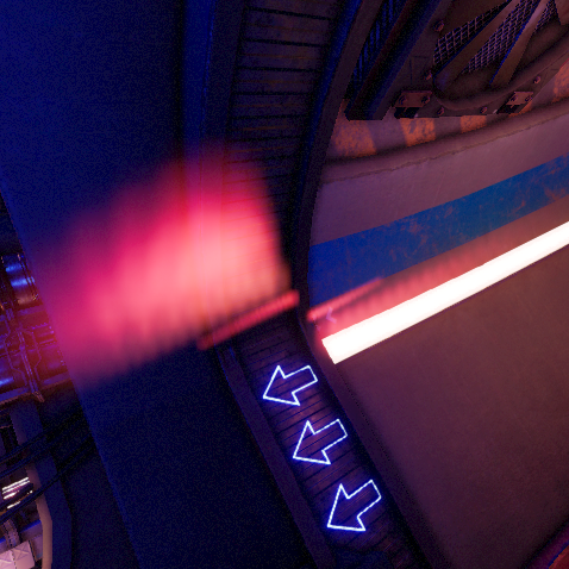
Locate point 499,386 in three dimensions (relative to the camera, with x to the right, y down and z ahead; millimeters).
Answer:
(6338, 3015, 10730)

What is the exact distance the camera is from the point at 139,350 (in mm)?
7437

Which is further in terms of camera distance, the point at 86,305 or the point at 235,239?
the point at 235,239

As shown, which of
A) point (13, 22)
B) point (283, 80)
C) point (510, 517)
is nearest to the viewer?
point (13, 22)

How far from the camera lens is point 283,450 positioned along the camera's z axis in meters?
7.74

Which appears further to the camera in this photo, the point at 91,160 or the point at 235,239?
the point at 235,239

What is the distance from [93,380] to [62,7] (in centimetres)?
548

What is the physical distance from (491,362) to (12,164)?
12035 millimetres

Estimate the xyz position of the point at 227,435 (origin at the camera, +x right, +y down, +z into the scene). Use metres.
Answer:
(-1.13, 3.07, 7.60)

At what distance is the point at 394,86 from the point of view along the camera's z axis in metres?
6.56

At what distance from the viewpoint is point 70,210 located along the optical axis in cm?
611

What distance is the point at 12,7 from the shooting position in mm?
4411

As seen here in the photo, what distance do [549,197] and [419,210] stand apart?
6.21 m

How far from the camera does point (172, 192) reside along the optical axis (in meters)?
6.87

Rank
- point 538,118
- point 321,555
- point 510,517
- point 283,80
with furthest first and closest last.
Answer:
point 538,118 > point 510,517 > point 321,555 > point 283,80

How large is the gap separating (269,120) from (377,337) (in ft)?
22.7

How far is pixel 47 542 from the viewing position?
9.24 meters

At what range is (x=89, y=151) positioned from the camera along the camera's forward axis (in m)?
5.84

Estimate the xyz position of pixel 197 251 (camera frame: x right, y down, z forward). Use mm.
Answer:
(-1614, -584, 7253)

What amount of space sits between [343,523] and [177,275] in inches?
235

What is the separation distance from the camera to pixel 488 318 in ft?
38.7

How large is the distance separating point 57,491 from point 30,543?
145 inches

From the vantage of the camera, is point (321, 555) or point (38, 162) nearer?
point (38, 162)
